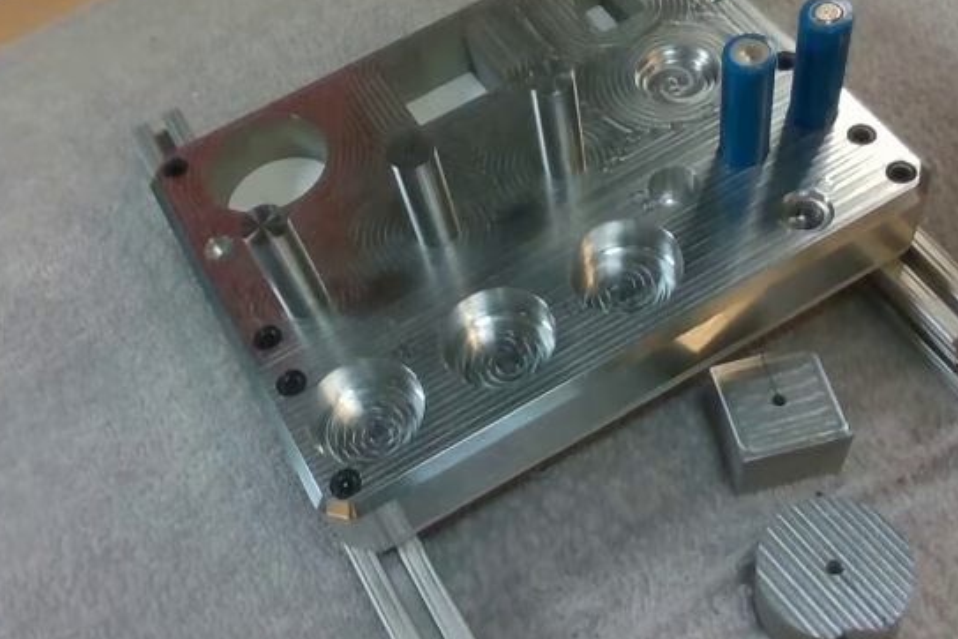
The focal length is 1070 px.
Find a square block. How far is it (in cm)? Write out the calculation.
Location: (780, 417)
Opposite edges: (762, 354), (795, 480)
Size in the image = sqrt((795 - 762)**2 + (480 - 354)**2) = 130 px
Real size ~ 4.7 cm
Distance = focal length * real size / size in the image = 1070 * 4.7 / 130 = 38.7 cm
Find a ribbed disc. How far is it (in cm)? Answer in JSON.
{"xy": [831, 567], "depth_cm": 34.7}
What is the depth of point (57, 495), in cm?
42.9
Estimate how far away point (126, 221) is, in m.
0.496
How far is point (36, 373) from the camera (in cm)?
46.0
